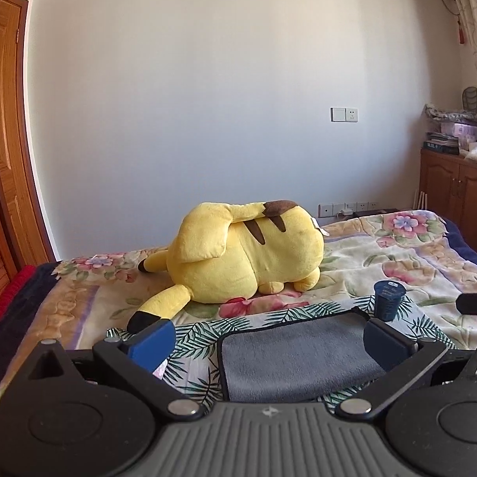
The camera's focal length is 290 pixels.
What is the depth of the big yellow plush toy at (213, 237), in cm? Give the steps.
True size ≈ 22.9 cm
Edges: (205, 203), (229, 299)
Size in the image = sqrt((229 - 205)^2 + (299 - 203)^2) = 99 px
Depth = focal length * true size / size in the image = 290 * 22.9 / 99 = 67.1 cm
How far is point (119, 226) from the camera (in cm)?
158.3
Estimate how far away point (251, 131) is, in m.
1.499
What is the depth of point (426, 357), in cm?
7.9
